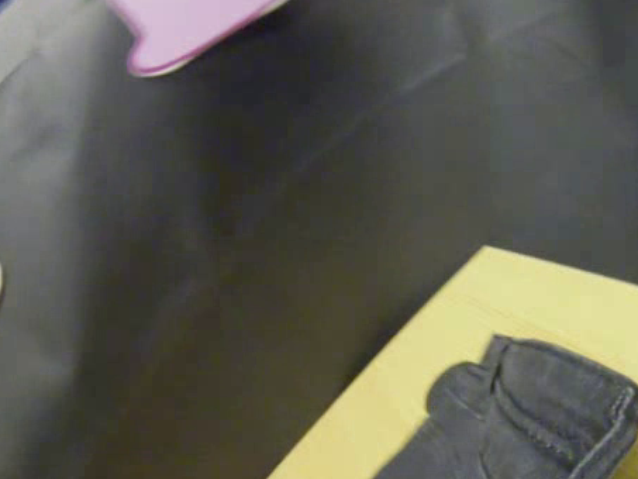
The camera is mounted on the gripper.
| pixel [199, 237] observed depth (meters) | 0.37 |
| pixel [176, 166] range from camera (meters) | 0.36 |
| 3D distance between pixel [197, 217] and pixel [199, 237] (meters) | 0.02 |
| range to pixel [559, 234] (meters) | 0.42 |
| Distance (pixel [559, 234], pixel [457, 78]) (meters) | 0.21 |
